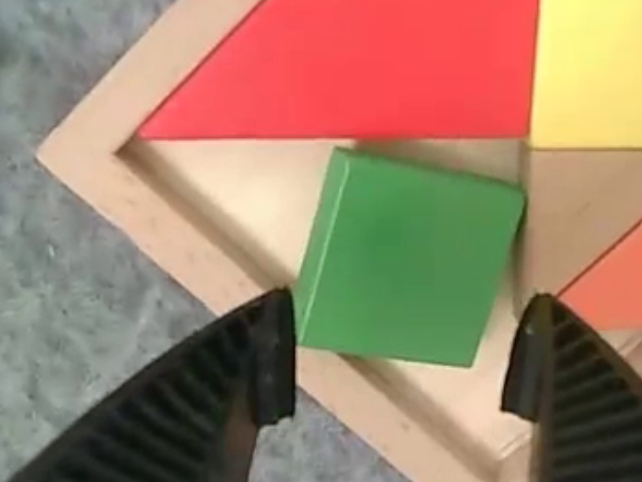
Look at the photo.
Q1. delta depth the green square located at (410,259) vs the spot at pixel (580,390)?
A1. 46 millimetres

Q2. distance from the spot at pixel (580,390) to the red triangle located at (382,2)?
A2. 70 millimetres

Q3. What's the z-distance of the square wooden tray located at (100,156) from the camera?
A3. 146 millimetres

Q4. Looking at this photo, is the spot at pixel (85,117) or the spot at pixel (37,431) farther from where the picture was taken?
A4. the spot at pixel (37,431)

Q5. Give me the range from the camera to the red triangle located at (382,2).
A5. 137 millimetres

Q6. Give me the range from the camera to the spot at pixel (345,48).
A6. 139 millimetres

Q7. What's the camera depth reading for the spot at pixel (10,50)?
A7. 148 millimetres

